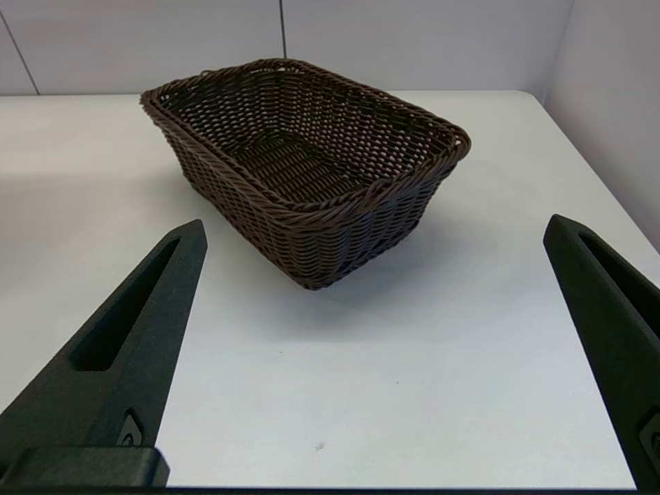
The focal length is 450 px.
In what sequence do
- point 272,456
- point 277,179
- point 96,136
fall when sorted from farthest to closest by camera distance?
point 96,136 > point 277,179 > point 272,456

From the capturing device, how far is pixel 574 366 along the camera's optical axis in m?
0.318

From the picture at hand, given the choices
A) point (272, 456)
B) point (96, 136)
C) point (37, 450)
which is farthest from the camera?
point (96, 136)

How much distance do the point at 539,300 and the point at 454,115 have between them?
1.212 ft

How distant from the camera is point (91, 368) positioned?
0.083 m

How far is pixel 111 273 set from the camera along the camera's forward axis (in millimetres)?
411

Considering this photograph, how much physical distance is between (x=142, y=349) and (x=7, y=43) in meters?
0.827

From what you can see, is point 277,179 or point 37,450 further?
point 277,179

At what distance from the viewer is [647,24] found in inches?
17.90

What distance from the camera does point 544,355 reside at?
0.327m

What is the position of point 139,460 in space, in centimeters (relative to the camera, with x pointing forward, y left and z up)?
(6.1, 2.6, -3.0)

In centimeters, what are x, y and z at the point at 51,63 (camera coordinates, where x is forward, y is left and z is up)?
(70.2, 44.0, 29.1)

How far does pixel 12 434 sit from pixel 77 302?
36.1 cm

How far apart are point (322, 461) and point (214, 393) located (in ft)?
0.298

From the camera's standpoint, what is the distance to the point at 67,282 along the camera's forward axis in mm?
404

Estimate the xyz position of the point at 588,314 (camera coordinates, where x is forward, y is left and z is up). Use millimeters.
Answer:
(101, -60, -15)

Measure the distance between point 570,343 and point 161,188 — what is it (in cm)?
44.7

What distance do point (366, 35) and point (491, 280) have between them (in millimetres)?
437

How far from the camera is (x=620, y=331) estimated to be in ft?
0.290

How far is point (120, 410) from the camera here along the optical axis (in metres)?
0.075

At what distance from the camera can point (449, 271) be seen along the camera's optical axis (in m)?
0.399

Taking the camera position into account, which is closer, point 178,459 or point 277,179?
point 178,459

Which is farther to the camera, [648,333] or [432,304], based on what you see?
[432,304]
